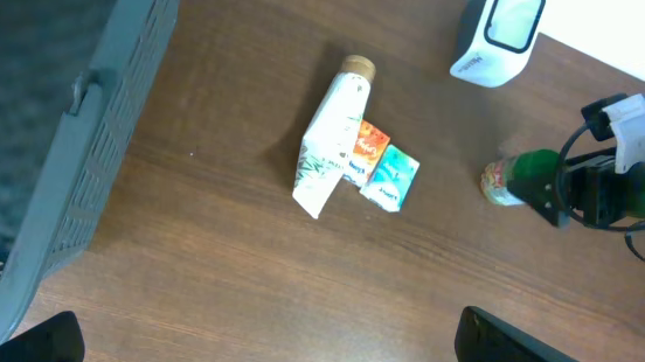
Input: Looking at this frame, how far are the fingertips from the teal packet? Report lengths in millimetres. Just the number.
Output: 422
